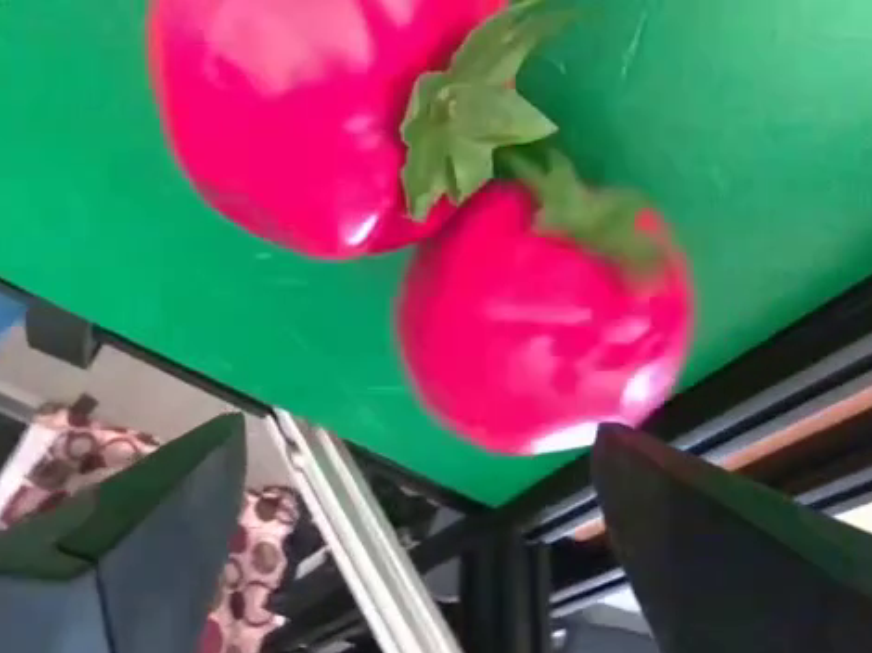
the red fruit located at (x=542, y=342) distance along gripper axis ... 0.5 inches
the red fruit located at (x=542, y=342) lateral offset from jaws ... 0.9 inches right
